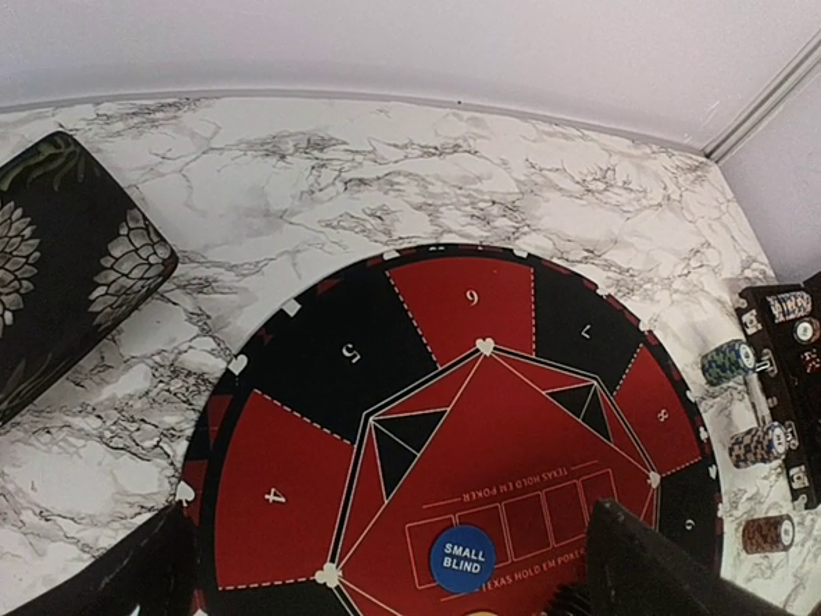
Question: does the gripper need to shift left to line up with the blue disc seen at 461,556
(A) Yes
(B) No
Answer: B

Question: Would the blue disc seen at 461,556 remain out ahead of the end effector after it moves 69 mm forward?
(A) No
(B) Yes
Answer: B

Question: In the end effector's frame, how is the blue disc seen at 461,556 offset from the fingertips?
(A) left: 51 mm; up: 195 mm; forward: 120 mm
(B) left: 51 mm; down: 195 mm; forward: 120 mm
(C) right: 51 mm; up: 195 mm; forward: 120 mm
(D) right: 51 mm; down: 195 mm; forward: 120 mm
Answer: D

